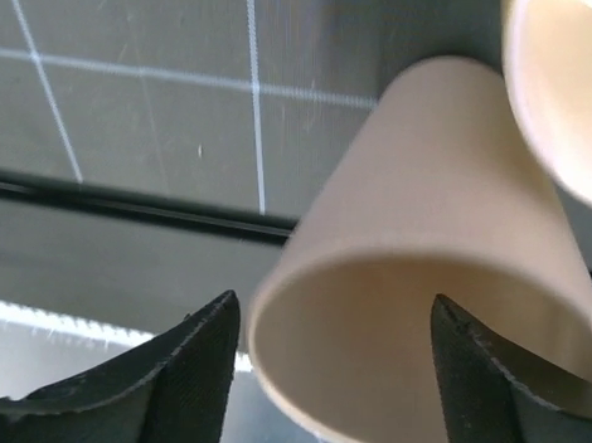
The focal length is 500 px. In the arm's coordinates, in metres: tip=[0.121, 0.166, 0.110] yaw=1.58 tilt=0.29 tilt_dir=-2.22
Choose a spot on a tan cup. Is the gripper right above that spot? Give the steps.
Tan cup: at (441, 234)
Where the gripper would land: (339, 289)
Error right in the picture: about 0.027 m
Error up in the picture: about 0.053 m
Picture right, in the arm's axes = (cos(yaw), sin(yaw)) = (cos(1.58), sin(1.58)) = (-0.009, 1.000)
Picture up, in the arm's axes = (-sin(yaw), cos(yaw)) = (-1.000, -0.009)
Move = error right * picture right + error up * picture up = 0.027 * (-0.009, 1.000) + 0.053 * (-1.000, -0.009) = (-0.053, 0.027) m
Target = tip + move = (0.121, 0.166) + (-0.053, 0.027) = (0.068, 0.193) m
Distance to move = sqrt((-0.053)^2 + 0.027^2) = 0.059 m
Lined up (within 0.02 m)? 0.059 >= 0.02, so no
